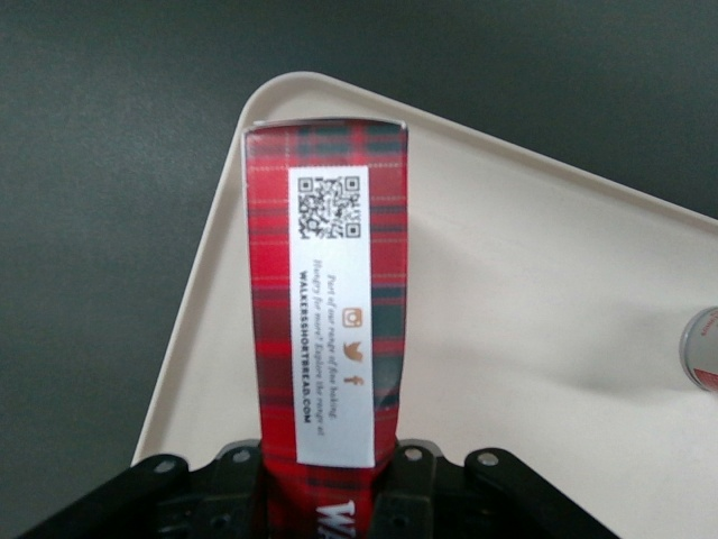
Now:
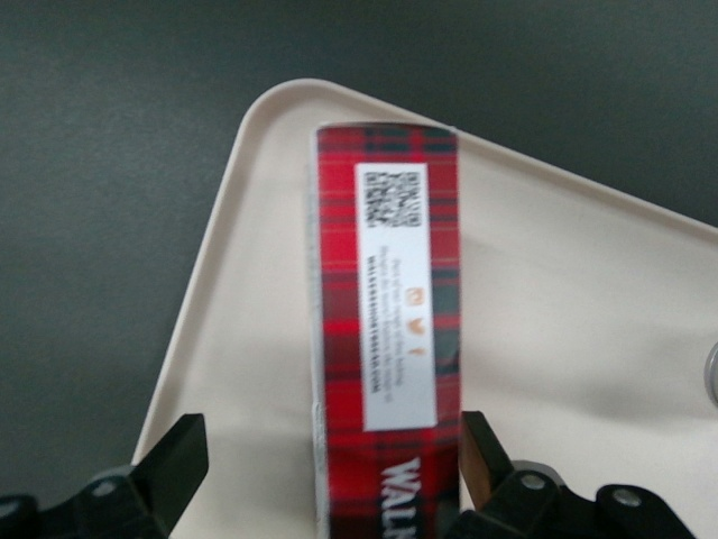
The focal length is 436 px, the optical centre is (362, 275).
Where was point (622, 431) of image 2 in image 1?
[600, 402]
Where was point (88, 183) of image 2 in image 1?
[101, 170]
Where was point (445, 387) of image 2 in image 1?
moved
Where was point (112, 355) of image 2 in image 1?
[125, 328]
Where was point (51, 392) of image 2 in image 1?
[70, 361]
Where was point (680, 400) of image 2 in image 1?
[655, 373]
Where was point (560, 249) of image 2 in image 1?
[541, 231]
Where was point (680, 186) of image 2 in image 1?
[657, 171]
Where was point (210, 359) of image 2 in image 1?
[214, 332]
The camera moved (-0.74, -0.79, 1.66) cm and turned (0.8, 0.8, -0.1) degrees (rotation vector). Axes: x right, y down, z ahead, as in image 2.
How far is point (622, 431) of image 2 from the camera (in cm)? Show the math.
Match in image 1: (600, 402)
Lens distortion: small
Without the rotation = (600, 402) rotated by (-0.8, -0.8, 0.1) degrees = (593, 408)
Parallax in x = 593 - 622 = -29 px
Pixels from centre = 593 - 362 = 231 px
Depth = (focal length * move right - pixels from centre * move ahead) / parallax = (436 * (-0.74) - 231 * 1.66) / (-29) = (-322.64 - 383.46) / (-29) = -706.1 / (-29) = 24.3 cm
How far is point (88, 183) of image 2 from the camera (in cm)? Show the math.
Match in image 1: (101, 170)
Lens distortion: small
Without the rotation = (101, 170) rotated by (-0.8, -0.8, 0.1) degrees = (94, 175)
Parallax in y = 175 - 183 = -8 px, too small to triangulate
Depth by eye ≈ 20.4 cm
